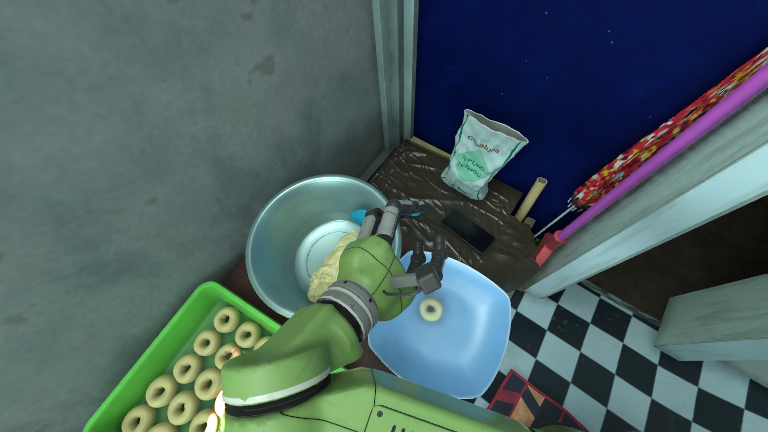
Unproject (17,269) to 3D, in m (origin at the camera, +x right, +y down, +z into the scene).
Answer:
(-0.442, 0.065, 0.369)

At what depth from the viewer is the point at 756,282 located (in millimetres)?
712

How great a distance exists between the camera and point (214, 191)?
1.817 ft

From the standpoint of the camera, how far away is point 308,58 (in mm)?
576

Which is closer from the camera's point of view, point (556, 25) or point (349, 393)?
point (349, 393)

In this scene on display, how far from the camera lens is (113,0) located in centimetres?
31.8

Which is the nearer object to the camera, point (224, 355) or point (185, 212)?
point (185, 212)

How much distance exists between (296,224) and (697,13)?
0.748 meters

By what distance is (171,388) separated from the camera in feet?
1.915

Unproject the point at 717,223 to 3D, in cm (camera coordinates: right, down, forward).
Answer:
(114.9, 2.6, 105.3)

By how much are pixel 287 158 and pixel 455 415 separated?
0.587 meters

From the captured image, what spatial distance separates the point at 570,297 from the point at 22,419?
126.1 cm

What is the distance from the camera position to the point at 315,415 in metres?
0.213

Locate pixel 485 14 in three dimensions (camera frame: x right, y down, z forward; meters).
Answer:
(0.197, -0.391, 0.593)

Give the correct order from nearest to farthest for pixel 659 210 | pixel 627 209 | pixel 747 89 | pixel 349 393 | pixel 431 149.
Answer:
pixel 349 393
pixel 747 89
pixel 659 210
pixel 627 209
pixel 431 149

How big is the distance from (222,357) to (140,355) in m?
0.168

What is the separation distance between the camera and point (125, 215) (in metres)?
0.443

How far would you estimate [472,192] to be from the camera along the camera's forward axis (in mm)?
887

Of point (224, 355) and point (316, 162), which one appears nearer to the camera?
point (224, 355)

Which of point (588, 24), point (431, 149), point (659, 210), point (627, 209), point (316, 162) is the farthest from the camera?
point (431, 149)

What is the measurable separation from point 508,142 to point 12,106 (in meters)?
0.760

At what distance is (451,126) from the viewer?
0.893 m

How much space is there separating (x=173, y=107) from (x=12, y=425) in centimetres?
54.5
